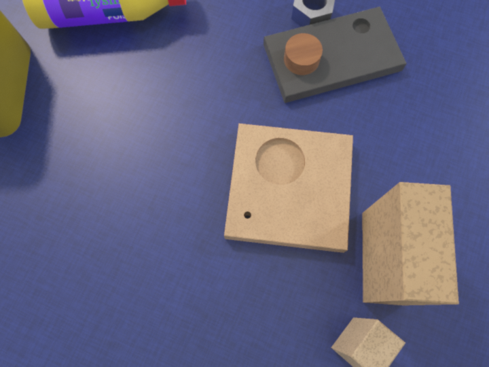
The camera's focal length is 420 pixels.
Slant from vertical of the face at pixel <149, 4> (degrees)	8°
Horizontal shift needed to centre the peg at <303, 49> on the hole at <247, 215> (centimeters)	13 cm
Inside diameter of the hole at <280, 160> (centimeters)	4 cm
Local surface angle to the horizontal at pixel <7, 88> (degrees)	90°
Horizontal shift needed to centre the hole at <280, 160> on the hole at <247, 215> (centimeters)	5 cm
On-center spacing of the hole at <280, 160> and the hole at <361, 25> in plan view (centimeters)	14 cm
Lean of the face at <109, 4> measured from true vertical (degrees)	25°
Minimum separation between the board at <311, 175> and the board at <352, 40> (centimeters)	3 cm
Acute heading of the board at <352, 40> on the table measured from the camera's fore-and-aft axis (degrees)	74°
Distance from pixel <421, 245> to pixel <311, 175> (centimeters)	10 cm
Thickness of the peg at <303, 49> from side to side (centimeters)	3 cm
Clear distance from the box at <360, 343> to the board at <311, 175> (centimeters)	4 cm
